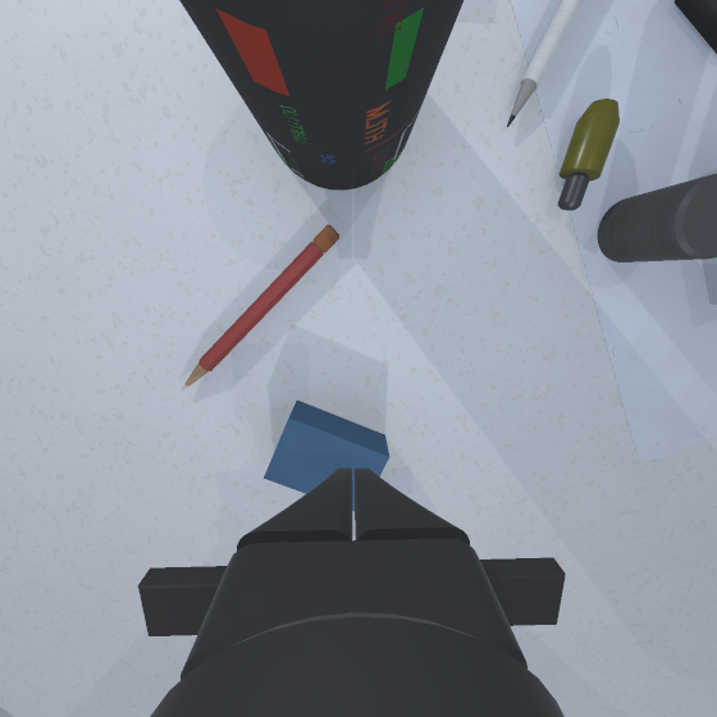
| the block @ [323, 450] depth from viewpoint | 16 cm |
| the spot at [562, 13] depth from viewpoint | 13 cm |
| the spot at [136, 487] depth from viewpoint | 19 cm |
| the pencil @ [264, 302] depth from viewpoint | 16 cm |
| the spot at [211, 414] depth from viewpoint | 18 cm |
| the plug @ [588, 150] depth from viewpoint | 14 cm |
